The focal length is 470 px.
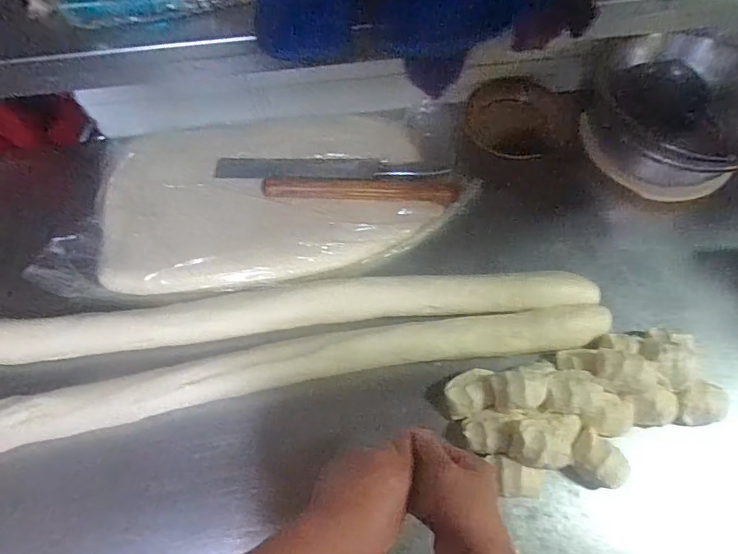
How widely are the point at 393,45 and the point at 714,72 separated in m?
0.712

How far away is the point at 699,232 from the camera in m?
0.725

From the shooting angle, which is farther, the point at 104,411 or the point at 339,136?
the point at 339,136

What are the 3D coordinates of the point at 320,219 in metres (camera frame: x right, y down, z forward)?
(-0.073, -0.087, 0.710)

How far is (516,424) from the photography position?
554mm

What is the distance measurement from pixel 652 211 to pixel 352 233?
483mm

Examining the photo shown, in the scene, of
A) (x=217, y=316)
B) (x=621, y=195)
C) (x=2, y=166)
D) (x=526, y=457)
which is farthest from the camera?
(x=2, y=166)

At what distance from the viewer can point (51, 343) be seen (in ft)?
2.173

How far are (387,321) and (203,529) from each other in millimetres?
355

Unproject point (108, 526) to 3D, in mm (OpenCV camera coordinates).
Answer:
(-328, 313, 596)

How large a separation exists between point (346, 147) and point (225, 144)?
0.658 ft

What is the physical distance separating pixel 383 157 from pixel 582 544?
23.08 inches

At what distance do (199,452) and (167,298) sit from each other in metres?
0.225

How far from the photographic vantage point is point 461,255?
0.741m

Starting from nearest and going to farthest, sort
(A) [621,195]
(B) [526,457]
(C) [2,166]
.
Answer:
(B) [526,457] → (A) [621,195] → (C) [2,166]

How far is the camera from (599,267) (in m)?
0.711

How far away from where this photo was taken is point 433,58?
28.9 cm

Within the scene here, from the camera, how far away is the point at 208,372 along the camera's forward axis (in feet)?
2.015

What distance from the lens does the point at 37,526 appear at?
0.596 meters

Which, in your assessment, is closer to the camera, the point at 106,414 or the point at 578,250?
the point at 106,414

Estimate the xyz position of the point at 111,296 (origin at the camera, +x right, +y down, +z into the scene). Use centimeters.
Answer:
(-37.3, 2.9, 68.5)

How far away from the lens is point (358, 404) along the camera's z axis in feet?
2.130

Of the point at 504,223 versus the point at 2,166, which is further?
the point at 2,166
